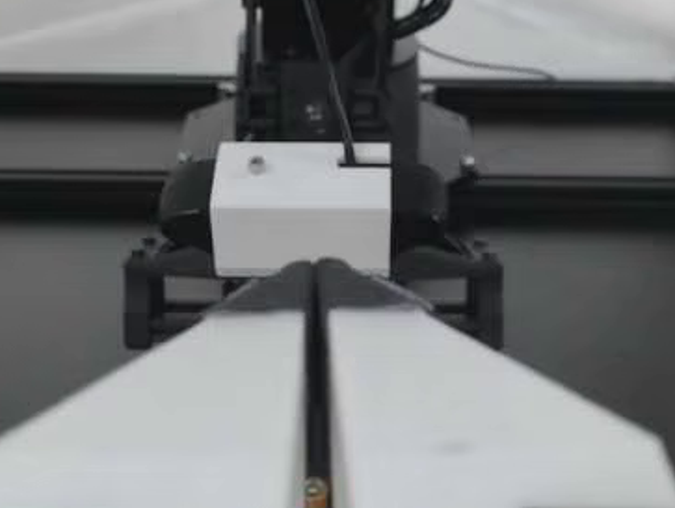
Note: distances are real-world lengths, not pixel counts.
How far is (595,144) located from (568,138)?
0.021 metres

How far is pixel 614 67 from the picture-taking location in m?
0.960

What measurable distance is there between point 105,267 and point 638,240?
0.325 metres

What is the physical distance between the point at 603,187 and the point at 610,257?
6.3cm

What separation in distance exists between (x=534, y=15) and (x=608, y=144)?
15.3 centimetres

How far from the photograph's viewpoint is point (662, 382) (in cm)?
61.8

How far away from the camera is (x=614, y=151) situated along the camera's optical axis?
2.746 ft

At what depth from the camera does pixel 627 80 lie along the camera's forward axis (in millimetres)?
909

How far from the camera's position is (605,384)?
0.617 m

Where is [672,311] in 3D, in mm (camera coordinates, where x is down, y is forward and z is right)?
(33, 671, 189)

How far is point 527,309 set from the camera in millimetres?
672

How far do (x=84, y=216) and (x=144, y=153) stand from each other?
3.63 inches

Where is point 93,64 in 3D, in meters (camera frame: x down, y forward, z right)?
(-0.155, 0.965, -0.199)

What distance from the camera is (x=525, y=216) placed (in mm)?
757

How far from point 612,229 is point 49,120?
416mm

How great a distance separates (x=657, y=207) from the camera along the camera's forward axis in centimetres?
76.5

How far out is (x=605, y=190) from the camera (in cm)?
76.2

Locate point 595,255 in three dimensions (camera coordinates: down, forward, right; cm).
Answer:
(0.1, 72.0, 15.6)
